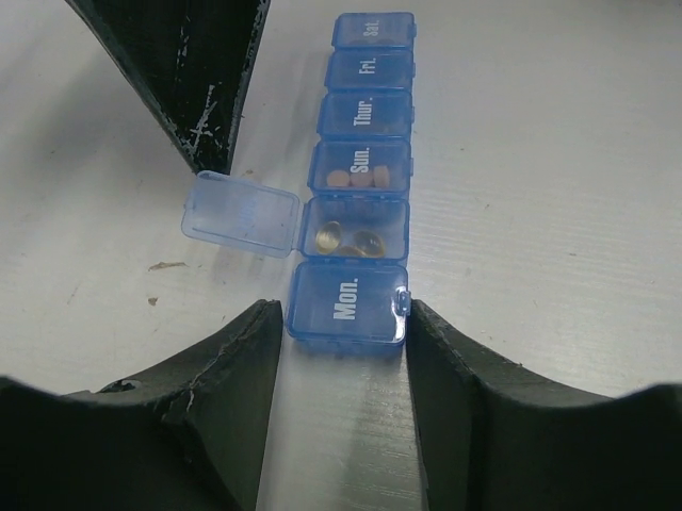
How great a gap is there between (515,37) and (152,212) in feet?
0.68

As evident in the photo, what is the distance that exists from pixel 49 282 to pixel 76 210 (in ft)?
0.12

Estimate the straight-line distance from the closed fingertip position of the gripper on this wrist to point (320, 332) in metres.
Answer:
0.02

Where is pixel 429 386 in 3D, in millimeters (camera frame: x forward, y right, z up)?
(105, 22, -32)

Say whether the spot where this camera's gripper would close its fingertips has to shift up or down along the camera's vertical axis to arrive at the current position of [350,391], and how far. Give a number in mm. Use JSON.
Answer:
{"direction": "down", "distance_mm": 28}

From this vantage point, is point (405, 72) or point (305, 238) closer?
point (305, 238)

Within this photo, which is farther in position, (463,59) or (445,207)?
(463,59)

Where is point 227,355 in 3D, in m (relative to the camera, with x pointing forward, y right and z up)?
(0.093, -0.025, -0.021)

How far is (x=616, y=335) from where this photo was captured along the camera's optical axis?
0.475 ft

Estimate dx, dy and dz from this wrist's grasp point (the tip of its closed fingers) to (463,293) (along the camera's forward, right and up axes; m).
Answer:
(0.009, 0.046, 0.005)

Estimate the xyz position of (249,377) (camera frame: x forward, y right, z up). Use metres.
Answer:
(0.103, -0.023, -0.029)

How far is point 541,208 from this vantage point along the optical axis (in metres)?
0.17

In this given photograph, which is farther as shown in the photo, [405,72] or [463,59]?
[463,59]

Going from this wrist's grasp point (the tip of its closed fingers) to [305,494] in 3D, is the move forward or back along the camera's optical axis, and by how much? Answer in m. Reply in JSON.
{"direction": "back", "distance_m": 0.018}

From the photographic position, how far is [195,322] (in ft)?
0.54

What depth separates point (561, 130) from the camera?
0.624 feet

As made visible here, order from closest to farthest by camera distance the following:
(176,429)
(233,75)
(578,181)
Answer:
(176,429), (233,75), (578,181)

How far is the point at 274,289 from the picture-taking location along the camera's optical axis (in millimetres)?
167

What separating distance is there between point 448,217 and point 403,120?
4.4 cm

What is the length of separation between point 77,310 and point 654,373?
217 millimetres

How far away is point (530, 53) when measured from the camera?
8.53 inches

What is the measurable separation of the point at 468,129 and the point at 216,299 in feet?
0.45

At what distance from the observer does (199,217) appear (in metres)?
0.14

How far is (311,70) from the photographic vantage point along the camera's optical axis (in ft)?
0.74

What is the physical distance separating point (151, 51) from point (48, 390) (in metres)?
0.13

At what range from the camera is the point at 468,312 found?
154 millimetres

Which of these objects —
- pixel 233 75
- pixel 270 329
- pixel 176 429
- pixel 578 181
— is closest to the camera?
pixel 176 429
